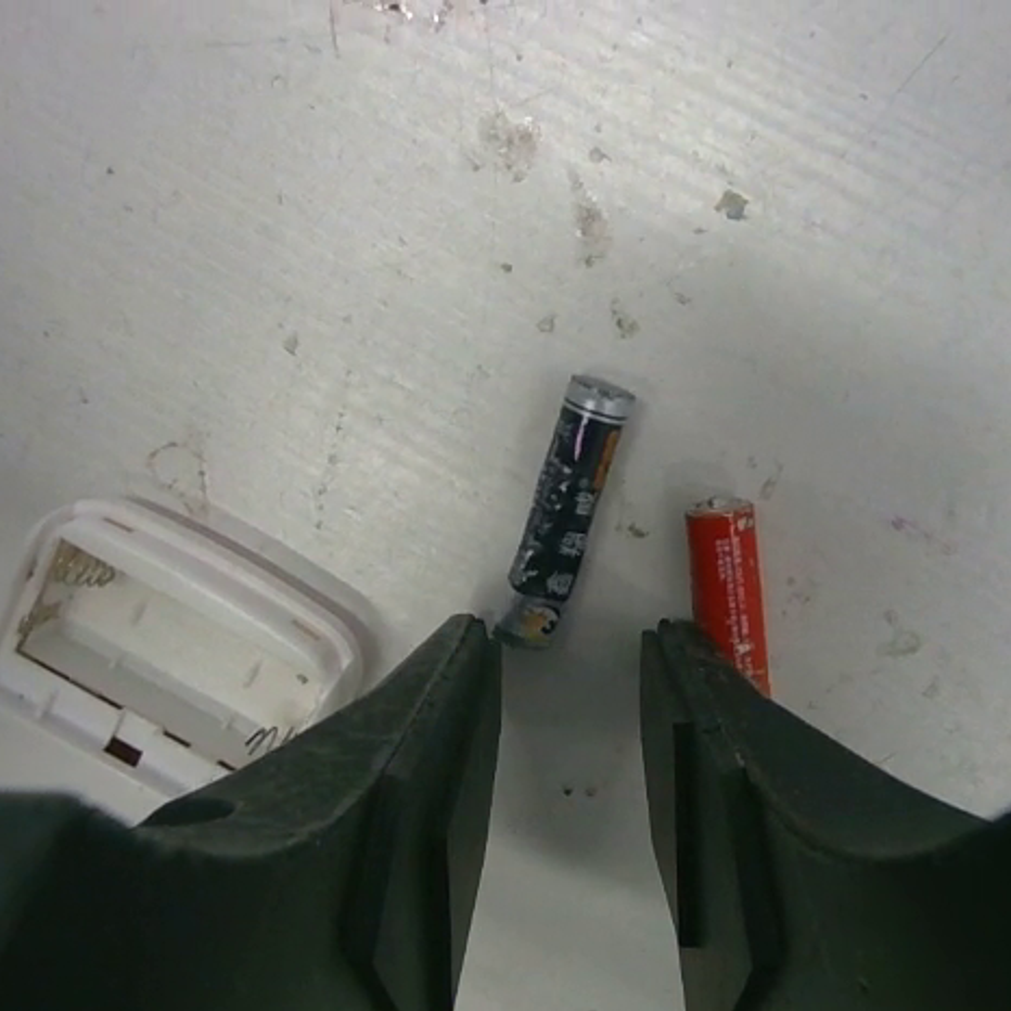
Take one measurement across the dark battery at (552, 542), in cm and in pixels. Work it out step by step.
Actual size: about 4.3 cm
Opposite edges: (520, 645), (604, 383)
Apparent size = sqrt((604 - 520)^2 + (645 - 383)^2) = 275 px
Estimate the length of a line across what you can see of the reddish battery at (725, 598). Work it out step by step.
Actual size: about 1.0 cm
Opposite edges: (692, 601), (763, 595)
Apparent size = sqrt((763 - 692)^2 + (601 - 595)^2) = 71 px
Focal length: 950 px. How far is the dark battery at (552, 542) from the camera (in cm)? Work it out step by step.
Depth = focal length * actual size / apparent size = 950 * 4.3 / 275 = 14.9 cm
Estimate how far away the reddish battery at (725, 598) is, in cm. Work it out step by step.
Depth = focal length * actual size / apparent size = 950 * 1.0 / 71 = 13.4 cm
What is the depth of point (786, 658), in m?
0.150
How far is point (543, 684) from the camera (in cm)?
15.5
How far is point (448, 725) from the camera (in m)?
0.104
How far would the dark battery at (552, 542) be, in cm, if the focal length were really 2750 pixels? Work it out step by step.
Depth = focal length * actual size / apparent size = 2750 * 4.3 / 275 = 43.0 cm
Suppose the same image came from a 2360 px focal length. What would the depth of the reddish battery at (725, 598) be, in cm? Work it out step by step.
Depth = focal length * actual size / apparent size = 2360 * 1.0 / 71 = 33.2 cm
